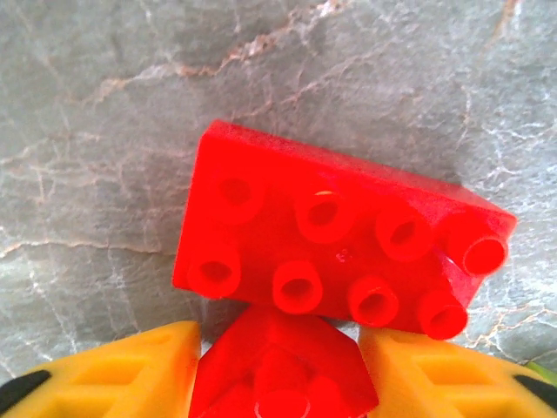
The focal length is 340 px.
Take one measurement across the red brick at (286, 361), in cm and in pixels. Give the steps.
Real size ≈ 4.1 cm
Endpoints: (200, 361), (363, 361)
Apparent size = 363 - 200 = 163 px
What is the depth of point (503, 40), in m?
0.072
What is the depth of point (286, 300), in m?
0.066
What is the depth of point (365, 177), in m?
0.062
